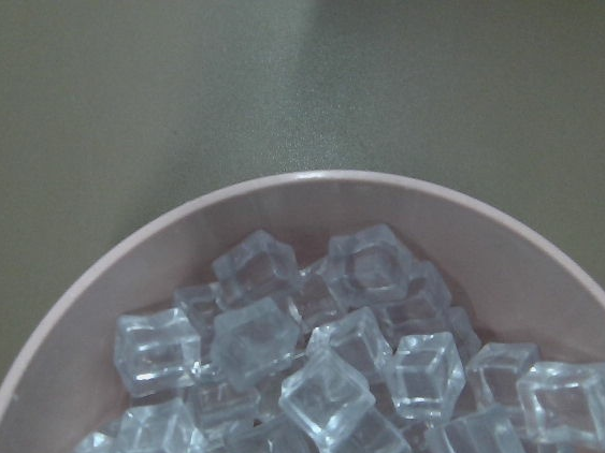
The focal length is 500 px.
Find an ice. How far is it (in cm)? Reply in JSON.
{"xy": [248, 342], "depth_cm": 17.3}
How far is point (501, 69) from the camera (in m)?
0.272
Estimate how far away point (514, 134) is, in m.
0.265
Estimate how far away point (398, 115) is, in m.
0.262
